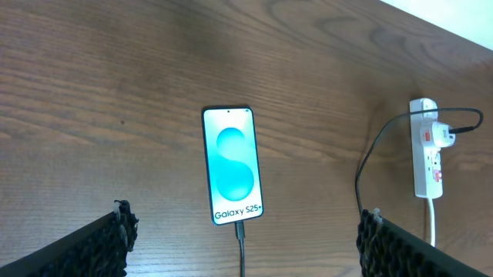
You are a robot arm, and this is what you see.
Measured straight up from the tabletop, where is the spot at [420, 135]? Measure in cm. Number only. 2.3
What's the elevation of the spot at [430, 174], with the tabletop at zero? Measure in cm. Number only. 2.5
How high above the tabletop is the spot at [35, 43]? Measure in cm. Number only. 0.0
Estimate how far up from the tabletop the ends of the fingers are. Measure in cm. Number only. 24.6
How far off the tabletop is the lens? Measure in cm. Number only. 33.6
